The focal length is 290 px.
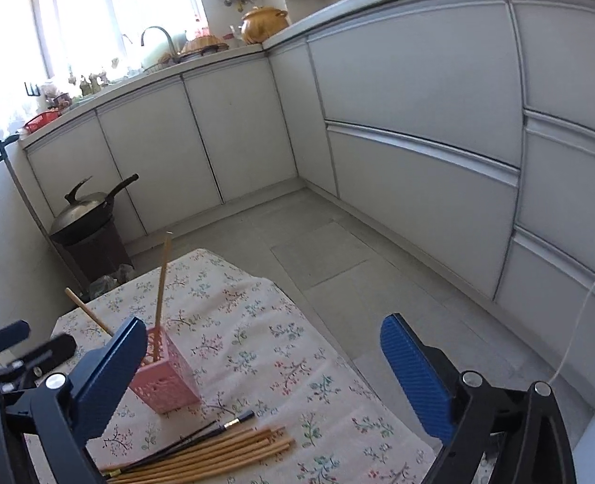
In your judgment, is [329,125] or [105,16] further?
[105,16]

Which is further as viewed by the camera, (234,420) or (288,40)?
(288,40)

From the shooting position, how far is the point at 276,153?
1.382m

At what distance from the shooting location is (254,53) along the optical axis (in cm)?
110.8

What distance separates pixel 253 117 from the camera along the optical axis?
4.114ft

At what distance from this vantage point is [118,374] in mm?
77

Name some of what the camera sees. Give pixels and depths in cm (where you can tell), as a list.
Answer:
- white cable [591, 287]
- dark stand [98, 252]: 93.9 cm
- cloth [317, 399]: 32.6 cm
- holder [169, 375]: 30.5 cm

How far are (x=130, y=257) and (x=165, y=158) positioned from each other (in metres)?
0.527

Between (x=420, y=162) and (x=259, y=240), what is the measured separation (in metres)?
0.751

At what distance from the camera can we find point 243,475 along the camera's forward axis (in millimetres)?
251

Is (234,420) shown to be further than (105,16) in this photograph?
No

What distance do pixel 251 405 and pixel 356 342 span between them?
1.387 feet

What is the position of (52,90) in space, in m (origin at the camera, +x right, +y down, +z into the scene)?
(-1.443, -0.928, 1.098)

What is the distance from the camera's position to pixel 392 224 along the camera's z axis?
34.95 inches

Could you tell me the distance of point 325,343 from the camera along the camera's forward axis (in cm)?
41.2

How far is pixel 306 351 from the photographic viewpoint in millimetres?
394

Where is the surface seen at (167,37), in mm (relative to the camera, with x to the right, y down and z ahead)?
(-682, -1139, 1194)

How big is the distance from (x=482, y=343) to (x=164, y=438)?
701mm
